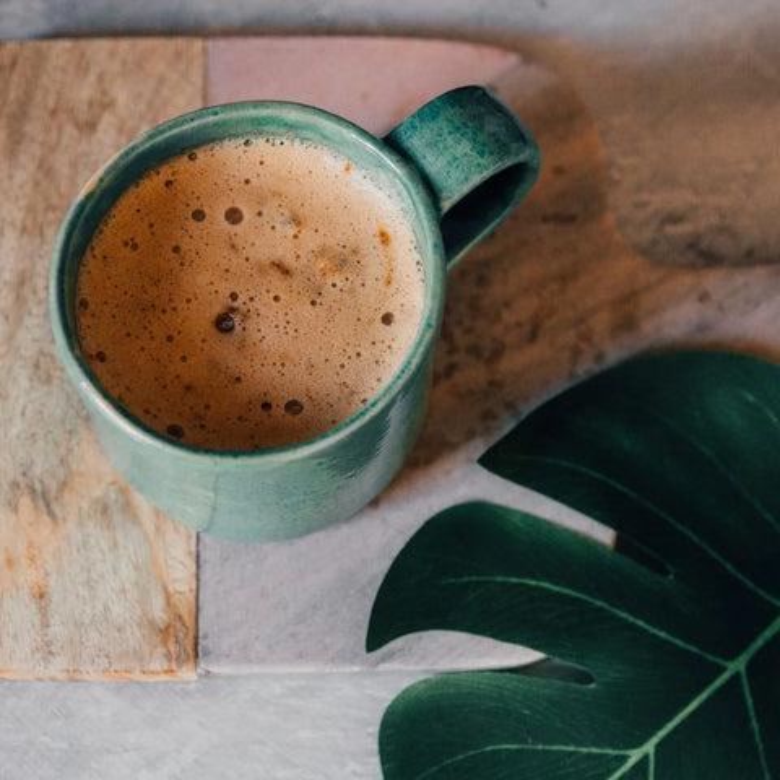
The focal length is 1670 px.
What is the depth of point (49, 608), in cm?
39.9
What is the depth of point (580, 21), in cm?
47.2
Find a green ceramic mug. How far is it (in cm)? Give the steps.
Pixel: (366, 447)
Endpoints: (161, 506), (478, 86)
Apparent size = sqrt((478 - 161)**2 + (506 - 86)**2) = 526 px
Actual size ~ 11.2 cm
Distance from the camera = focal length * actual size / apparent size = 1670 * 11.2 / 526 = 35.6 cm
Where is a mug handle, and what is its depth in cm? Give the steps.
Pixel: (468, 163)
Endpoints: (454, 90), (483, 238)
Apparent size = sqrt((483 - 454)**2 + (238 - 90)**2) = 151 px
Actual size ~ 3.2 cm
Distance from the camera = focal length * actual size / apparent size = 1670 * 3.2 / 151 = 35.4 cm
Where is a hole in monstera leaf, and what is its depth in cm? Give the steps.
Pixel: (556, 671)
Endpoints: (509, 670), (595, 680)
Apparent size = sqrt((595 - 509)**2 + (680 - 670)**2) = 87 px
Actual size ~ 2.2 cm
Distance from the camera = focal length * actual size / apparent size = 1670 * 2.2 / 87 = 42.2 cm
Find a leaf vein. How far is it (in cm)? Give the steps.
Pixel: (592, 602)
Endpoints: (442, 579), (725, 663)
Apparent size = sqrt((725 - 442)**2 + (663 - 579)**2) = 295 px
Actual size ~ 7.2 cm
Distance from the camera = focal length * actual size / apparent size = 1670 * 7.2 / 295 = 40.8 cm
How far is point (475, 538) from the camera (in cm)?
40.7
